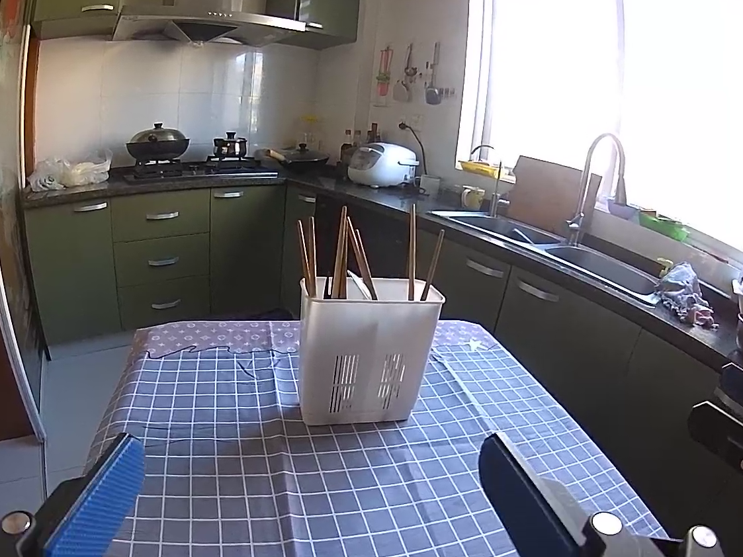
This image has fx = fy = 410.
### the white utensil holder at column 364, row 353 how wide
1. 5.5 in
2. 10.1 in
1. 5.5 in

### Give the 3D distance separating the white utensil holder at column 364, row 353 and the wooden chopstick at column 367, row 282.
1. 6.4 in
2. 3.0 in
2. 3.0 in

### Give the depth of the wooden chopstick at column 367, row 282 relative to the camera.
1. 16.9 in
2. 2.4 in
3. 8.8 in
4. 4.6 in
1. 16.9 in

